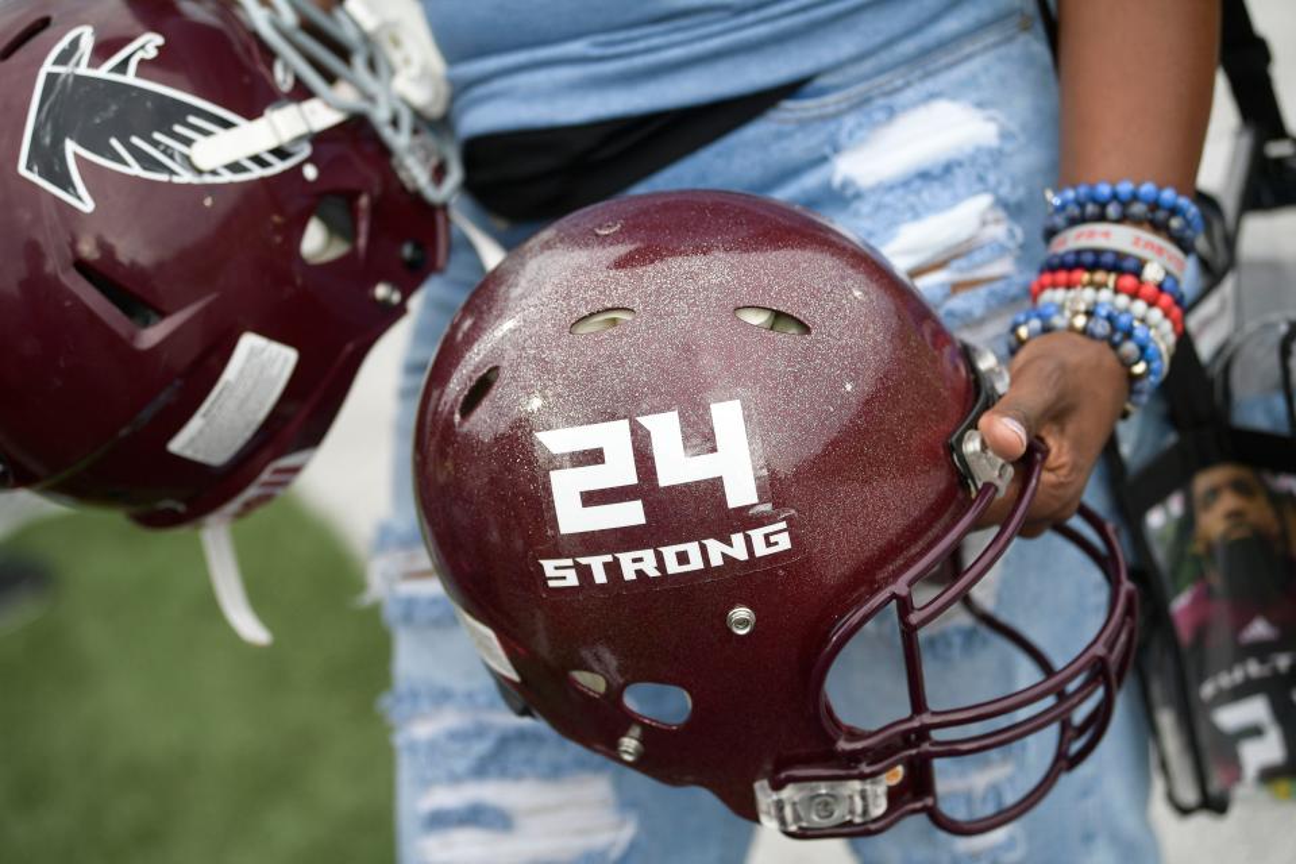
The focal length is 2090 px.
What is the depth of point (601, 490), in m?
0.86
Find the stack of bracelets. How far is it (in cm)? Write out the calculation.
Pixel: (1115, 274)
Endpoints: (1123, 180), (1126, 407)
Size in pixels = √((1126 − 1123)² + (407 − 180)²) = 227 px
True size ≈ 9.7 cm
Depth = focal length × true size ÷ size in pixels = 2090 × 9.7 ÷ 227 = 89.3 cm
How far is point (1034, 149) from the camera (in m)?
0.97
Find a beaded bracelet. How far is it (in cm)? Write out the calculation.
Pixel: (1126, 209)
Endpoints: (1049, 203), (1204, 219)
Size in pixels = √((1204 − 1049)² + (219 − 203)²) = 156 px
True size ≈ 6.7 cm
Depth = focal length × true size ÷ size in pixels = 2090 × 6.7 ÷ 156 = 89.8 cm
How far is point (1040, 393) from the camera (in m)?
0.85
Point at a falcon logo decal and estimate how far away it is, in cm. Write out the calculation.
Pixel: (123, 124)
Endpoints: (31, 105), (304, 159)
Size in pixels = √((304 − 31)² + (159 − 105)²) = 278 px
True size ≈ 12.9 cm
Depth = focal length × true size ÷ size in pixels = 2090 × 12.9 ÷ 278 = 97.0 cm
